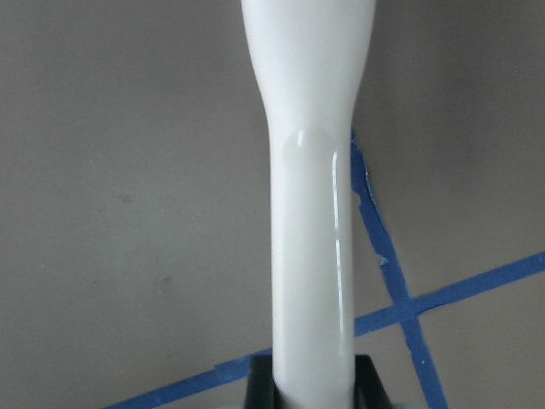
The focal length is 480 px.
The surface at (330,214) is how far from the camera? Around 0.138 m.
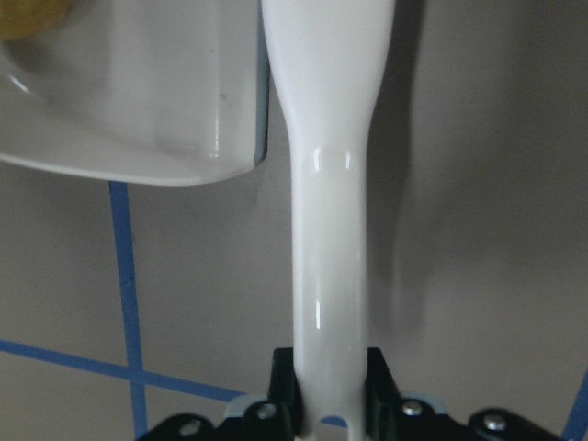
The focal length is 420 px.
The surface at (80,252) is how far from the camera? Around 0.235 m.
